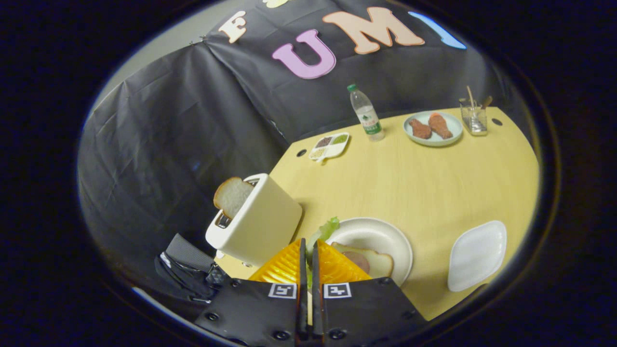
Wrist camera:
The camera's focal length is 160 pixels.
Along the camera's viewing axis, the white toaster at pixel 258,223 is 283 mm out.
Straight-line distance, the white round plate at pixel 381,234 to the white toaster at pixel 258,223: 235 mm.
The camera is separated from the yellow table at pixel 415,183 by 314 mm.
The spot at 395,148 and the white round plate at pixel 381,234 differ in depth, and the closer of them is the white round plate at pixel 381,234.
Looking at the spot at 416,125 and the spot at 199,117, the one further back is the spot at 199,117.
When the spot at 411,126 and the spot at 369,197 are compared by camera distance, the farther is the spot at 411,126.
